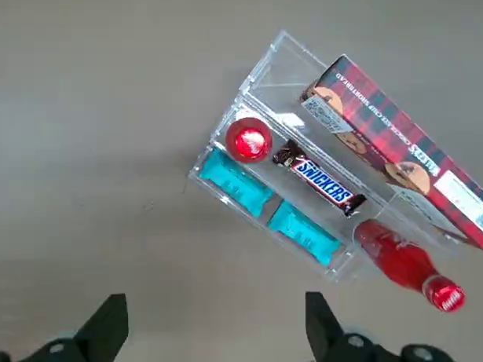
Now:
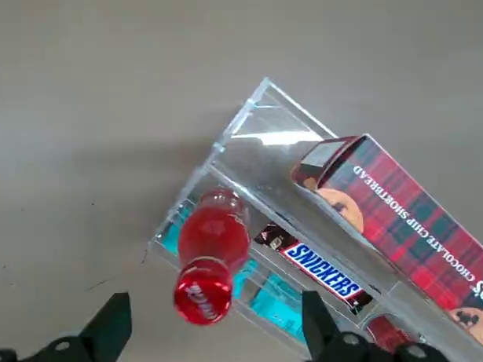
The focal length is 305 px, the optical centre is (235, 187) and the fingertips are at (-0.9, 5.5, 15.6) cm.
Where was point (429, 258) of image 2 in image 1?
[383, 131]
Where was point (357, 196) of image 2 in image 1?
[338, 91]
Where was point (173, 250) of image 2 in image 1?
[208, 176]
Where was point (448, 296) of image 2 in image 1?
[395, 155]
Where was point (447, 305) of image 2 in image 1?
[395, 160]
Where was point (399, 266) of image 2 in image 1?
[364, 136]
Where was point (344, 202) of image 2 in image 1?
[330, 95]
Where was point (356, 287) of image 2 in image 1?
[348, 194]
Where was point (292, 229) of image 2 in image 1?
[300, 143]
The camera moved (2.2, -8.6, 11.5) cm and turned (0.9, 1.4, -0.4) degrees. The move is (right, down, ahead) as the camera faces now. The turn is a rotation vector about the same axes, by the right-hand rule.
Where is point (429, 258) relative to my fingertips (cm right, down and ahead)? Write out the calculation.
Match in image 1: (383, 131)
Lens distortion: small
Without the rotation = (383, 131) rotated by (-0.9, -1.4, 0.4) degrees = (374, 138)
Parallax in y = 138 − 258 = -120 px
Pixels from centre = 138 − 187 = -49 px
Depth = (focal length × move down − pixels from centre × move ahead) ÷ parallax = (305 × (-8.6) − (-49) × 11.5) ÷ (-120) = (-2623 − (-563.5)) ÷ (-120) = -2059.5 ÷ (-120) = 17.2 cm
Right of the camera ≈ 11.1 cm
Down from the camera ≈ 4.1 cm
From the fingertips = (right, down, depth) − fingertips = (11.1, 4.1, 17.2) − (-0.9, 5.5, 15.6) = (12.0, -1.4, 1.6) cm
If I closed now, would that point be between the fingertips? no
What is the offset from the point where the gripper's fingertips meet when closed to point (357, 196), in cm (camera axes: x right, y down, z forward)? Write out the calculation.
Match in image 1: (338, 91)
Lens distortion: small
Without the rotation = (338, 91) rotated by (-0.9, -1.4, 0.4) degrees = (330, 98)
Parallax in y = 98 − 196 = -98 px
Pixels from centre = 98 − 187 = -89 px
Depth = (focal length × move down − pixels from centre × move ahead) ÷ parallax = (305 × (-8.6) − (-89) × 11.5) ÷ (-98) = (-2623 − (-1023.5)) ÷ (-98) = -1599.5 ÷ (-98) = 16.3 cm
Right of the camera = (x − centre x) × depth ÷ focal length = (357 − 235) × 16.3 ÷ 305 = 6.5 cm
Down from the camera = (y − centre y) × depth ÷ focal length = (196 − 187) × 16.3 ÷ 305 = 0.5 cm
From the fingertips = (right, down, depth) − fingertips = (6.5, 0.5, 16.3) − (-0.9, 5.5, 15.6) = (7.4, -5.0, 0.7) cm
If I closed now, would that point be between the fingertips? no
